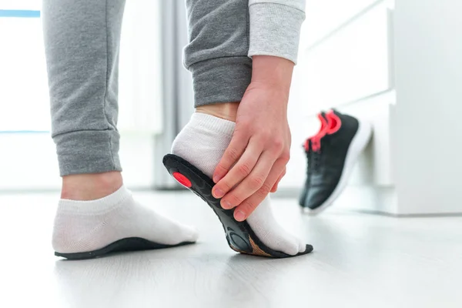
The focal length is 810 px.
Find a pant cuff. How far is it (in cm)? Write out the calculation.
Pixel: (88, 152)
Edges: (57, 153), (118, 150)
Apparent span = √((118 − 57)² + (153 − 150)²) = 61 px
Real span ≈ 9.1 cm
Depth = focal length × real span / apparent span = 810 × 9.1 / 61 = 120.8 cm
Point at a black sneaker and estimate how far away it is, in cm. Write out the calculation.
Pixel: (332, 159)
Edges: (309, 212), (349, 115)
Apparent span = √((349 − 309)² + (212 − 115)²) = 105 px
Real span ≈ 26.0 cm
Depth = focal length × real span / apparent span = 810 × 26.0 / 105 = 200.6 cm
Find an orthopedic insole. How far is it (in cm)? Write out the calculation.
Pixel: (226, 217)
Edges: (165, 155), (286, 257)
Apparent span = √((286 − 165)² + (257 − 155)²) = 158 px
Real span ≈ 22.5 cm
Depth = focal length × real span / apparent span = 810 × 22.5 / 158 = 115.3 cm
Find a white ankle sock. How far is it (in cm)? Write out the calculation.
Pixel: (112, 224)
Edges: (55, 222), (195, 230)
Apparent span = √((195 − 55)² + (230 − 222)²) = 140 px
Real span ≈ 21.7 cm
Depth = focal length × real span / apparent span = 810 × 21.7 / 140 = 125.5 cm
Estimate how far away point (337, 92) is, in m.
2.285
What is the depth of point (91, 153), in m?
1.206
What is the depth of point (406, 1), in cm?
188.4
